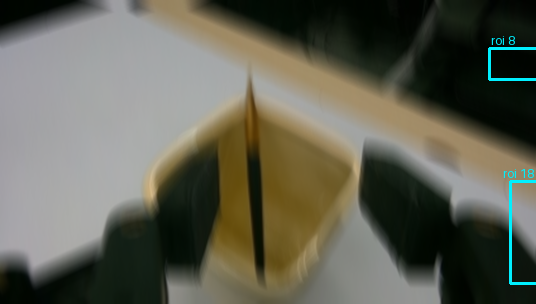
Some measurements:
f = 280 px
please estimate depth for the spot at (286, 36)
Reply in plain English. The spot at (286, 36) lies at roughly 154.4 centimetres from the camera.
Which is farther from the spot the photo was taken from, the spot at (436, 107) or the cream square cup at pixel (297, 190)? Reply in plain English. Of the spot at (436, 107) and the cream square cup at pixel (297, 190), the camera is farther from the spot at (436, 107).
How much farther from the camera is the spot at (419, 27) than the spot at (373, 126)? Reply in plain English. How much farther the spot at (419, 27) is than the spot at (373, 126) from the camera: 135.3 centimetres.
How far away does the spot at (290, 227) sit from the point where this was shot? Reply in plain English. The distance from the camera to the spot at (290, 227) is 21.4 centimetres.
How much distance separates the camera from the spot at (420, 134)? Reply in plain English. The distance between the lens and the spot at (420, 134) is 32.9 centimetres.
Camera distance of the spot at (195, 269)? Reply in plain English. The camera's distance to the spot at (195, 269) comes out to 7.4 centimetres.
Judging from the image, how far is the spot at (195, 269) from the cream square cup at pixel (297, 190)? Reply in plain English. Measured in 3D, the distance from the spot at (195, 269) to the cream square cup at pixel (297, 190) is 11.4 centimetres.
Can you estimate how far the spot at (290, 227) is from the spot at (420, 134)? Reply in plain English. The direct distance between the spot at (420, 134) and the spot at (290, 227) works out to 21.8 centimetres.
